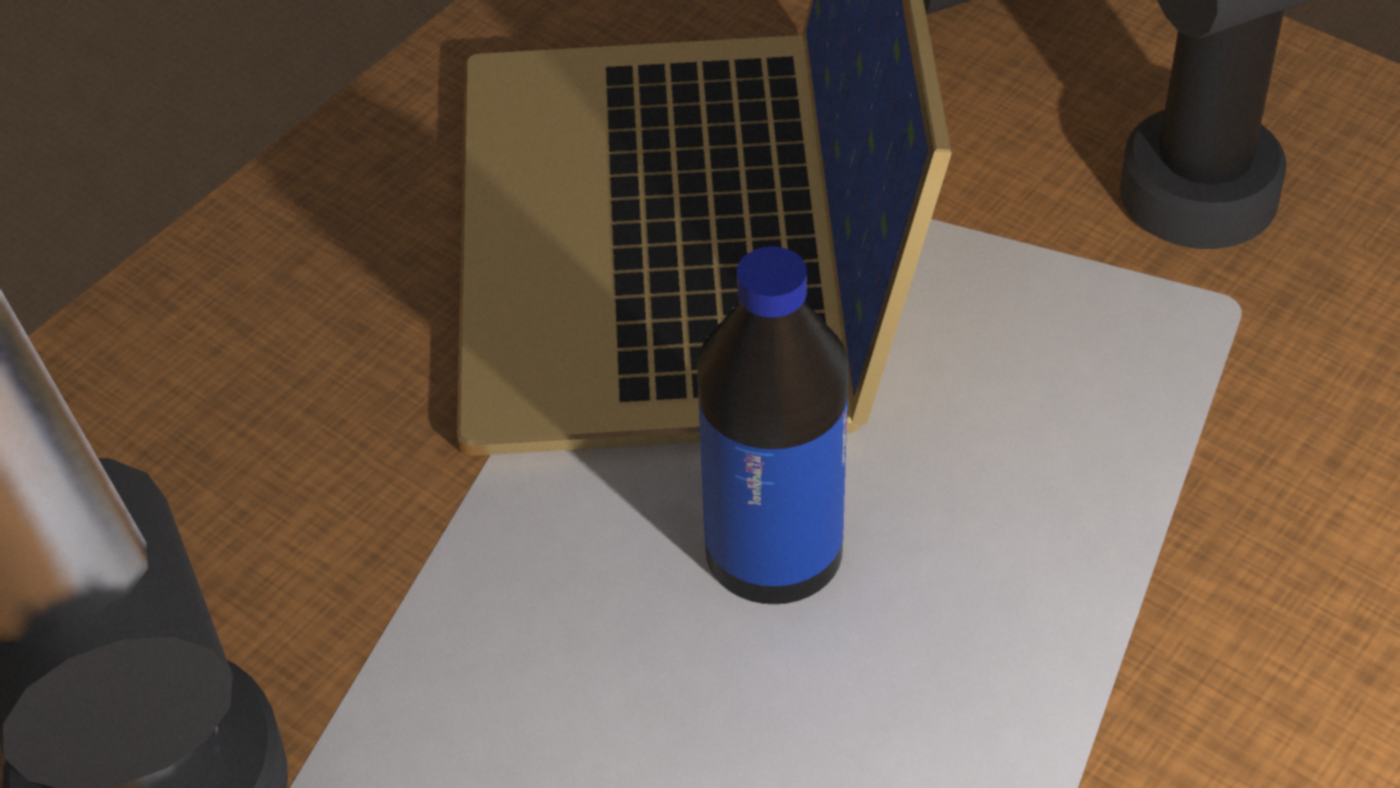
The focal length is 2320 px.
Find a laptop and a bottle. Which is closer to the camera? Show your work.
Laptop: pixel (669, 209), depth: about 128.6 cm
Bottle: pixel (773, 437), depth: about 102.7 cm
Compare the depths: 102.7 < 128.6
Closer to the camera: bottle
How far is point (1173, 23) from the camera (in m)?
1.185
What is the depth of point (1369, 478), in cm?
116.2
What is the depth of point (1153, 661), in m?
1.093
